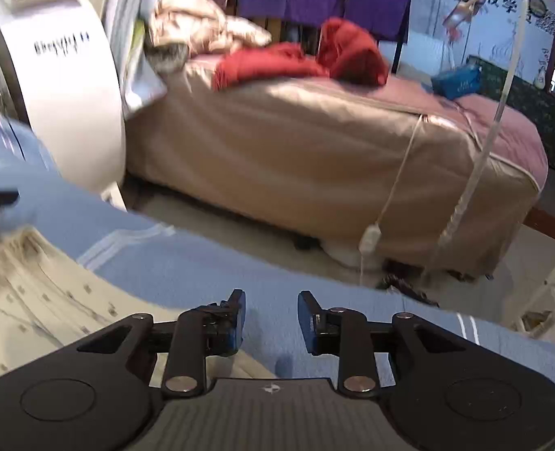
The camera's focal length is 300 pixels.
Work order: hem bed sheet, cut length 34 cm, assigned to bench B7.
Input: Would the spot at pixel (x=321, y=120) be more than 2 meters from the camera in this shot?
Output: no
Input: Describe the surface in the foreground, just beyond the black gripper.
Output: It is a broad blue-grey surface.
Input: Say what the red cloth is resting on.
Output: The red cloth is on top of the large tan-covered piece of furniture.
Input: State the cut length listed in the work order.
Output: The cut length listed is 34 cm.
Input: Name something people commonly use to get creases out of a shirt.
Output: A clothes iron
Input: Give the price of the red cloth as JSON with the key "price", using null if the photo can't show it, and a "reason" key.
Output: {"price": null, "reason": "The price can't be told from the photo."}
